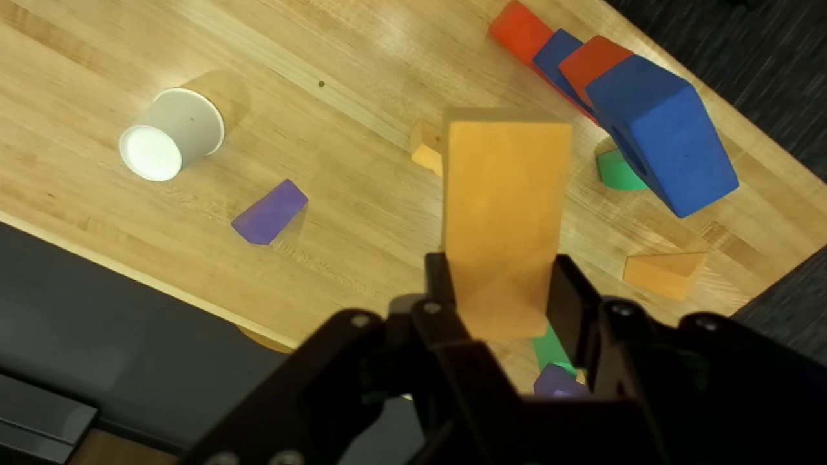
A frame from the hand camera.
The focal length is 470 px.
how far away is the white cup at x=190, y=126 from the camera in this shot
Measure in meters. Around 0.476 m.
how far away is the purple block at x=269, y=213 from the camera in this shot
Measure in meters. Around 0.563 m.
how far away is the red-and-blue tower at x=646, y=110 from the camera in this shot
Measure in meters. Around 0.248 m.
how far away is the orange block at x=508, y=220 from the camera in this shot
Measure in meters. Around 0.158 m.
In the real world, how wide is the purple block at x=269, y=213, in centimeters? Around 4.4 cm.
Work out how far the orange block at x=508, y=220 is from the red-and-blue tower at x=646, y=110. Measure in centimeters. Around 14.1 cm.
